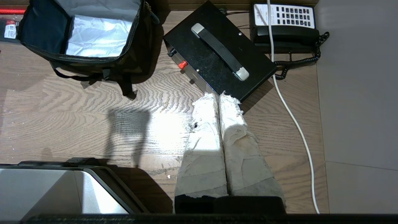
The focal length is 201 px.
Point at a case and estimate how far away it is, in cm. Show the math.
Location: (217, 56)
Edges: (183, 19), (253, 92)
Apparent size = √((253 − 183)² + (92 − 19)²) = 101 px
Actual size ≈ 27.8 cm
Distance from the camera = focal length × actual size / apparent size = 201 × 27.8 / 101 = 55.3 cm
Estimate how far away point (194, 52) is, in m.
0.535
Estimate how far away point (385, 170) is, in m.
0.446
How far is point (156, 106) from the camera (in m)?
0.661
